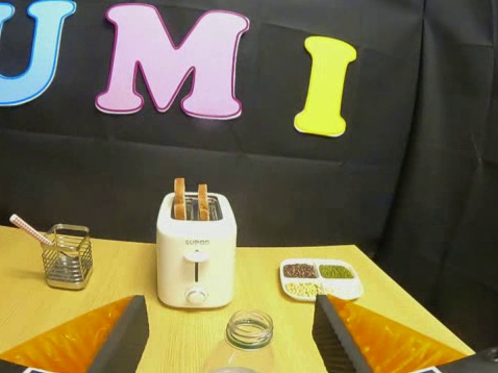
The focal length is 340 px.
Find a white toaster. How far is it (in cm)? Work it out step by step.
Location: (197, 242)
Endpoints: (156, 251), (234, 251)
Apparent size = 234 - 156 = 78 px
True size ~ 11.3 cm
Distance from the camera = focal length * true size / apparent size = 340 * 11.3 / 78 = 49.3 cm
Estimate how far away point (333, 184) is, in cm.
89.4
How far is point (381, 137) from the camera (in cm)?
90.9
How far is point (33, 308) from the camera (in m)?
0.420
